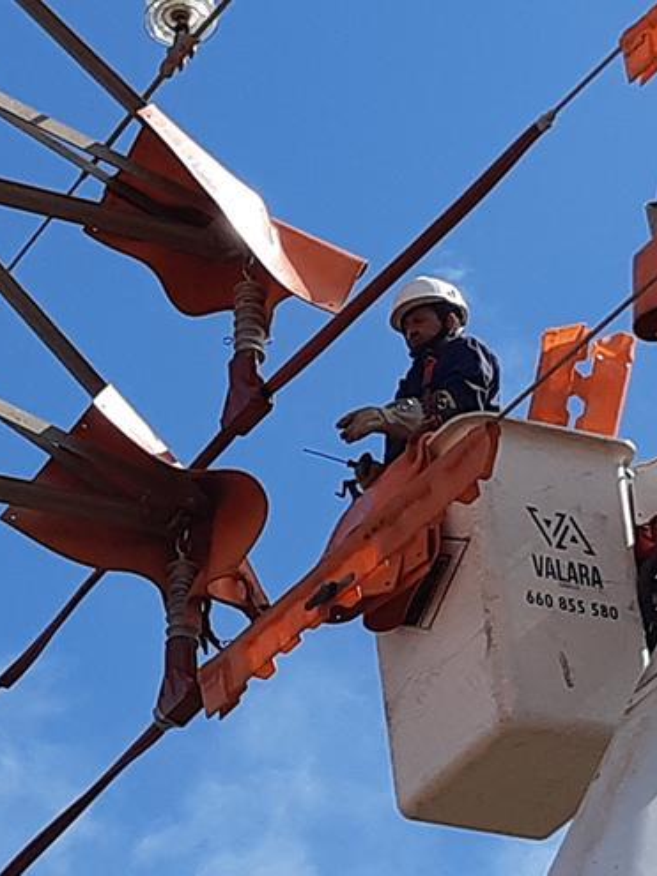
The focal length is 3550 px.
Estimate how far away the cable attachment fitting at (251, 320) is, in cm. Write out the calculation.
Opposite edges: (253, 278), (249, 353)
Actual size: about 30.0 cm
Size in pixels = sqrt((253 - 249)^2 + (353 - 278)^2) = 75 px
Distance from the camera = focal length * actual size / size in pixels = 3550 * 30.0 / 75 = 1420.0 cm
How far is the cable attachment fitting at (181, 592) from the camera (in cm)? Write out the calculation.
Opposite edges: (180, 557), (183, 638)
Actual size: about 32.1 cm
Size in pixels = sqrt((183 - 180)^2 + (638 - 557)^2) = 81 px
Distance from the camera = focal length * actual size / size in pixels = 3550 * 32.1 / 81 = 1406.9 cm
